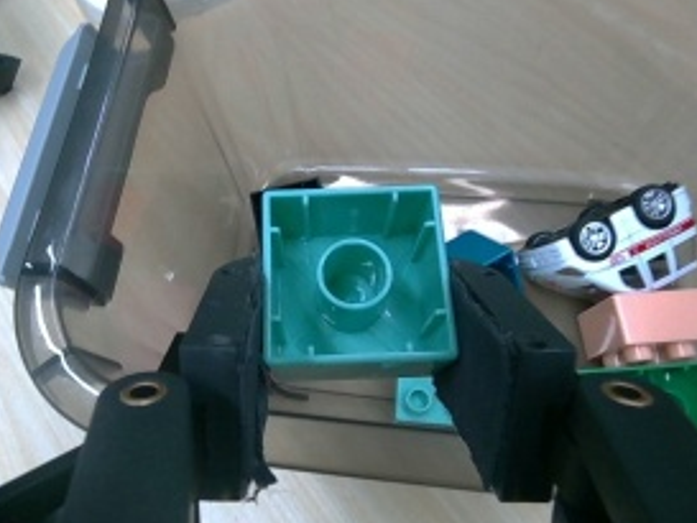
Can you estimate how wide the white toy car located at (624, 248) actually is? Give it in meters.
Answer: About 0.036 meters.
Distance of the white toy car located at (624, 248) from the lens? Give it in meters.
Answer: About 0.206 meters.
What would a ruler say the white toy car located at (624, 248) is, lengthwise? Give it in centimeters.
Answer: About 6.5 centimeters.
